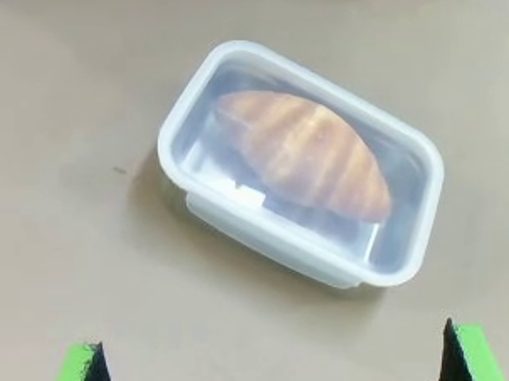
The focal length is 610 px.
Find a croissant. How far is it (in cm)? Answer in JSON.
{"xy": [293, 143], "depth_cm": 42.1}
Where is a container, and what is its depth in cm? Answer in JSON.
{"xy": [338, 249], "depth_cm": 38.3}
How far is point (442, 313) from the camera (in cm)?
44.9
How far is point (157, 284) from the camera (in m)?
0.392
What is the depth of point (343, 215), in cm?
42.7
